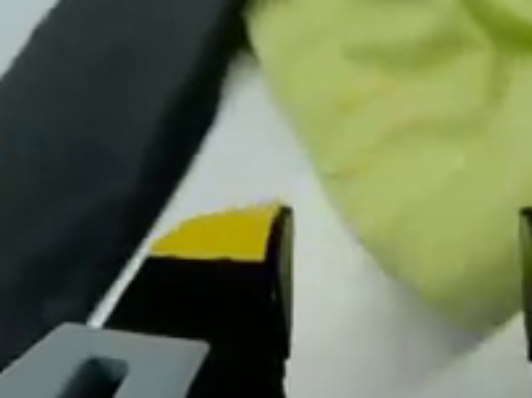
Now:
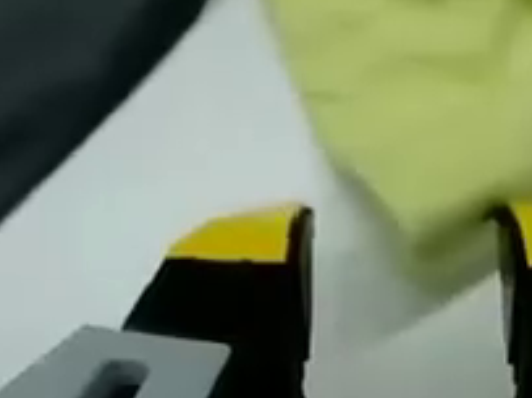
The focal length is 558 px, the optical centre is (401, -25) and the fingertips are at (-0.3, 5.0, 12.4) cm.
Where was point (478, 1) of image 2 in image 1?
[466, 60]
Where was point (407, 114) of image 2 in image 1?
[415, 181]
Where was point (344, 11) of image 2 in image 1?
[345, 93]
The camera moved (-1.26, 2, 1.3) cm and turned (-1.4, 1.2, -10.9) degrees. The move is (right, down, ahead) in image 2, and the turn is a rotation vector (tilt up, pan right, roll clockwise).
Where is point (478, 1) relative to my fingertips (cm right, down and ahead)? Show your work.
In image 1: (466, 60)
Lens distortion: small
Corrected for the turn = (466, 60) rotated by (1.4, -1.2, 10.9) degrees = (438, 56)
Parallax in y = 56 - 1 = 55 px
Pixels from centre = 56 - (-25) = 81 px
Depth = (focal length * move down - pixels from centre * move ahead) / parallax = (558 * 2 - 81 * 1.3) / 55 = (1116 - 105.3) / 55 = 1010.7 / 55 = 18.4 cm
Right of the camera = (x - centre x) * depth / focal length = (478 - 401) * 18.4 / 558 = 2.5 cm
Down from the camera = (y - centre y) * depth / focal length = (1 - (-25)) * 18.4 / 558 = 0.9 cm
From the fingertips = (right, down, depth) - fingertips = (2.5, 0.9, 18.4) - (-0.3, 5.0, 12.4) = (2.8, -4.1, 6.0) cm
Between the fingers? no
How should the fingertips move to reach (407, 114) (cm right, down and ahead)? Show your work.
In image 1: (415, 181)
Lens distortion: too large to triangulate
Depth by eye ~ 15.7 cm
Right of the camera = (x - centre x) * depth / focal length = (407 - 401) * 15.7 / 558 = 0.2 cm
Down from the camera = (y - centre y) * depth / focal length = (114 - (-25)) * 15.7 / 558 = 3.9 cm
From the fingertips = (right, down, depth) - fingertips = (0.2, 3.9, 15.7) - (-0.3, 5.0, 12.4) = (0.5, -1.1, 3.3) cm
Between the fingers? no
